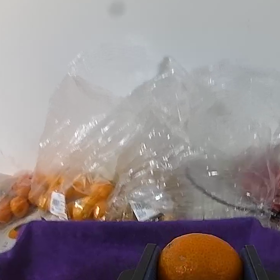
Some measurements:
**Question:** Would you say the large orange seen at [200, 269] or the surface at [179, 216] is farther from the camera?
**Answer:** surface at [179, 216]

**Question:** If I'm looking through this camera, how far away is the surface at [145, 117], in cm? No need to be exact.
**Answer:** 29

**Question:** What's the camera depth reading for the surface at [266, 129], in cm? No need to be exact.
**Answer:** 18

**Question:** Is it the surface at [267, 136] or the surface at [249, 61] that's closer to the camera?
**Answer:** surface at [267, 136]

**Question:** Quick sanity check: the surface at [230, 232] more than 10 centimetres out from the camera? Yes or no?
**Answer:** yes

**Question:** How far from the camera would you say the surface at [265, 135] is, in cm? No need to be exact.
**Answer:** 19

